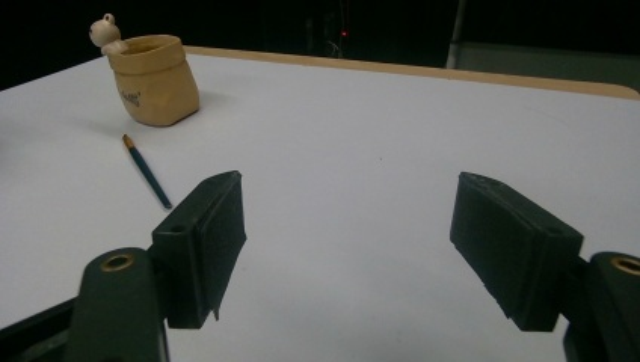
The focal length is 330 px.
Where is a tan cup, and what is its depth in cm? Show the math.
Location: (151, 71)
Edge pixels: (120, 91), (188, 68)
Size in the image = √((188 - 120)² + (91 - 68)²) = 72 px
Actual size ≈ 7.3 cm
Depth = focal length × actual size / size in the image = 330 × 7.3 / 72 = 33.5 cm
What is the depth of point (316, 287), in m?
0.176
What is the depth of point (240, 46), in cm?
137.0
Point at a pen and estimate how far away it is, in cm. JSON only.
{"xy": [136, 156], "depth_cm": 29.3}
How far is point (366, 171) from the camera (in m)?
0.255
